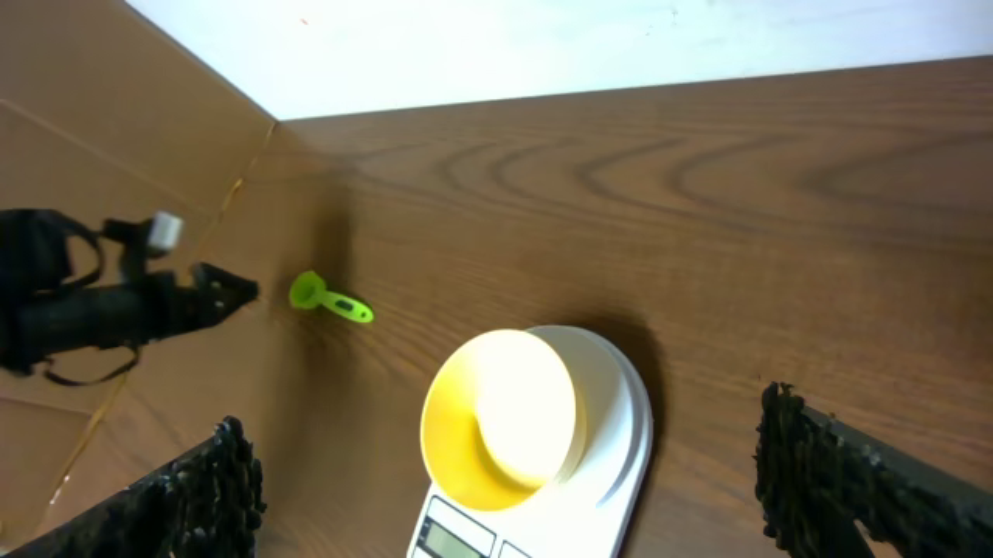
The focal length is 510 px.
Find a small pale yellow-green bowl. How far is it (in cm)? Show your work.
Pixel: (501, 394)
Opposite edges: (461, 348), (534, 493)
Apparent size = √((534 - 461)² + (493 - 348)²) = 162 px
Actual size ≈ 11.0 cm
Depth = focal length × actual size / apparent size = 510 × 11.0 / 162 = 34.6 cm
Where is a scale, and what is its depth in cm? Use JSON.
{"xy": [570, 521], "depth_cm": 32.5}
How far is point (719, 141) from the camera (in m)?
0.424
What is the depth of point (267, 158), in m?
0.912
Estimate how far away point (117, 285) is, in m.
0.477
